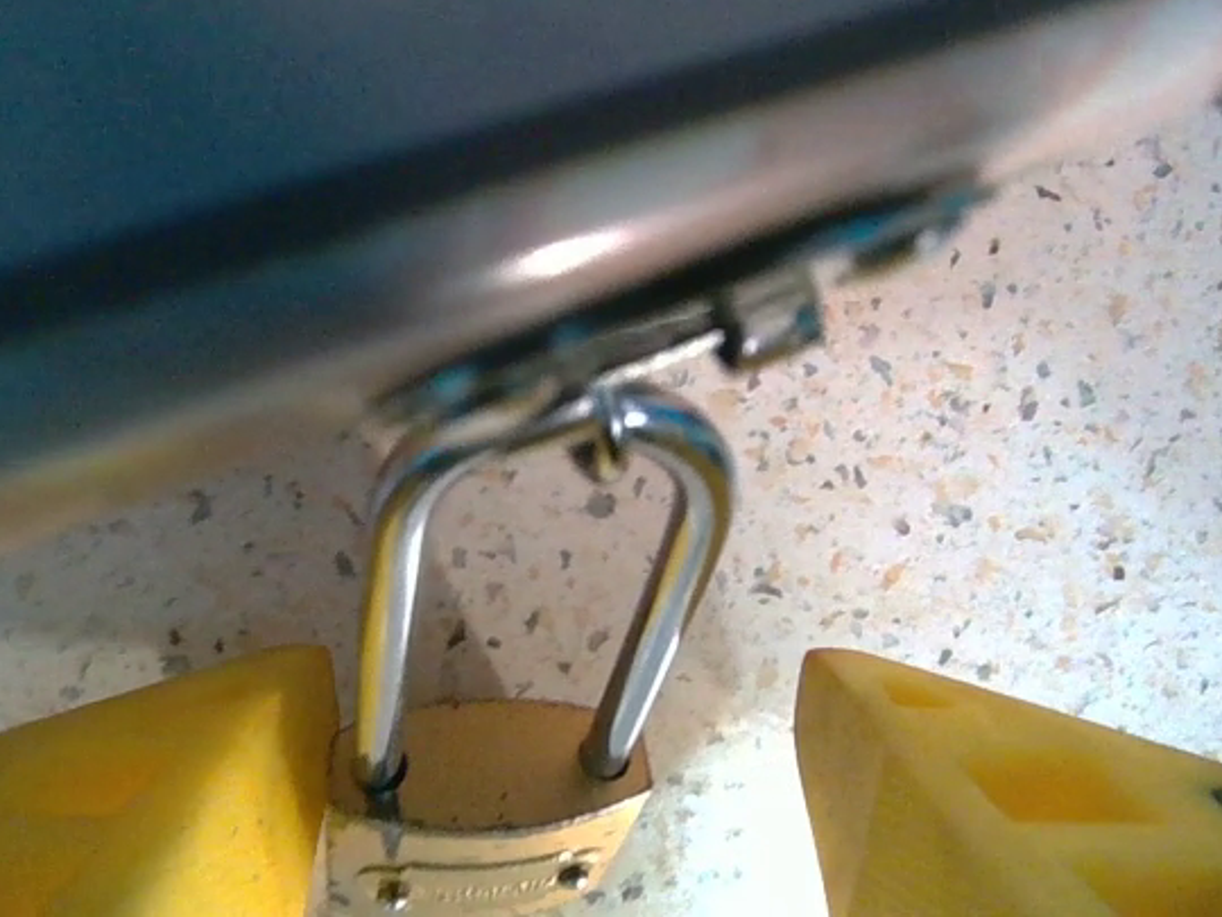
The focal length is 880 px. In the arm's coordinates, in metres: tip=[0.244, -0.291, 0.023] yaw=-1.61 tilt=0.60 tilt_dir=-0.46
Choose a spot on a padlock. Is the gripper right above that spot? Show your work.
Padlock: pixel (485, 845)
Spot straight below the gripper: (564, 696)
Gap right in the picture: about -0.011 m
Gap up in the picture: about -0.008 m
Picture right, in the arm's axes = (cos(yaw), sin(yaw)) = (cos(-1.61), sin(-1.61)) = (-0.039, -0.999)
Picture up, in the arm's axes = (-sin(yaw), cos(yaw)) = (0.999, -0.039)
Move = gap right * picture right + gap up * picture up = -0.011 * (-0.039, -0.999) + (-0.008) * (0.999, -0.039) = (-0.008, 0.011) m
Goal = tip + move = (0.244, -0.291) + (-0.008, 0.011) = (0.236, -0.280) m
Length of the move = sqrt((-0.008)^2 + 0.011^2) = 0.014 m
Lined up (within 0.02 m)? 0.014 < 0.02, so yes
